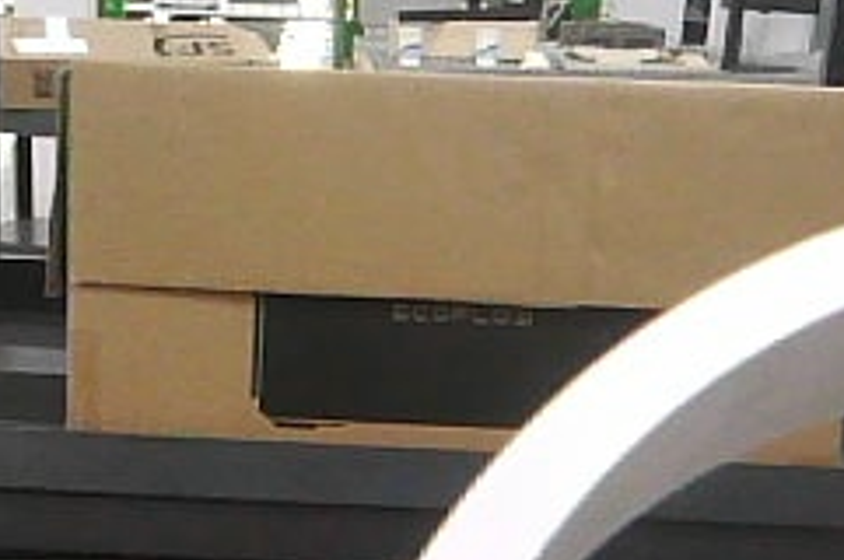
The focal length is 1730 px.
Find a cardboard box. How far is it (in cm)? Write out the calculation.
Pixel: (337, 253)
Opposite edges: (462, 447), (472, 79)
Size in the image = √((472 - 462)² + (447 - 79)²) = 368 px
Real size ≈ 22.1 cm
Depth = focal length × real size / size in the image = 1730 × 22.1 / 368 = 103.9 cm
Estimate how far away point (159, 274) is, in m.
1.05
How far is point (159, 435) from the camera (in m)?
1.07
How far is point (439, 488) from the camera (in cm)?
104.4
